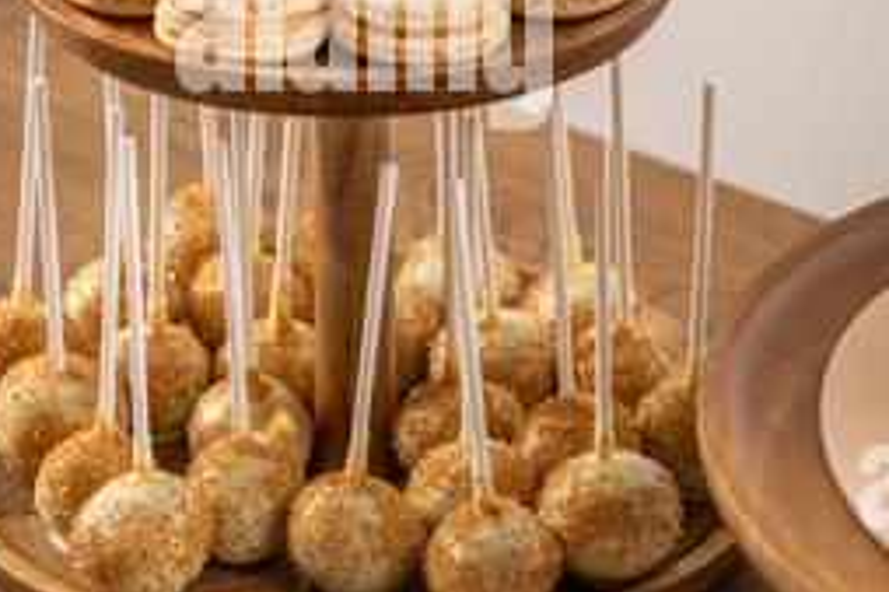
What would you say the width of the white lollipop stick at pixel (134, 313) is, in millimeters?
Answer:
4 millimeters
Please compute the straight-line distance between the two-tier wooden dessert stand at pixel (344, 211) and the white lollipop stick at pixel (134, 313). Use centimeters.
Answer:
6.6 centimeters
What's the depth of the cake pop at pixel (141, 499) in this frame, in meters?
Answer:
1.078 meters
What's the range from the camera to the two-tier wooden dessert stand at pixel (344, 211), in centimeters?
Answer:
110.8 centimeters
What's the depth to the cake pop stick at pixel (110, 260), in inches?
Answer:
43.2 inches
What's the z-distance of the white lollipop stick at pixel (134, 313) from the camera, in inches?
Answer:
42.4 inches
